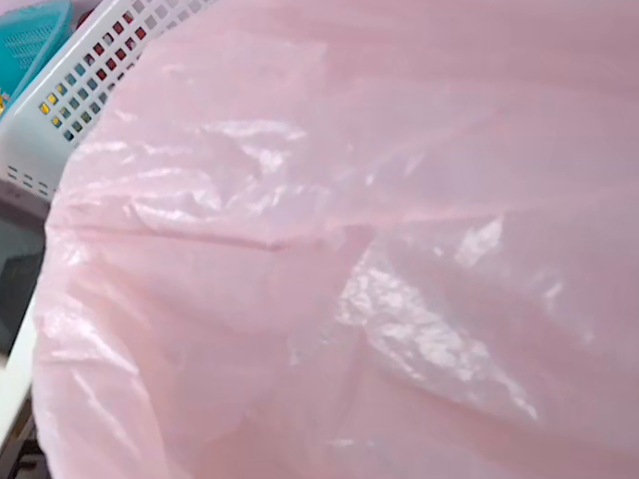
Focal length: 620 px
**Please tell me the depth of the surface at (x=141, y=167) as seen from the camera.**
0.094 metres.

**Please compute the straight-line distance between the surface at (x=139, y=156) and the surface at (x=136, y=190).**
0.005 metres.

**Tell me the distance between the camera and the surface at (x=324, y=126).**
0.096 metres.

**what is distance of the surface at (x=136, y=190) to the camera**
0.094 metres.

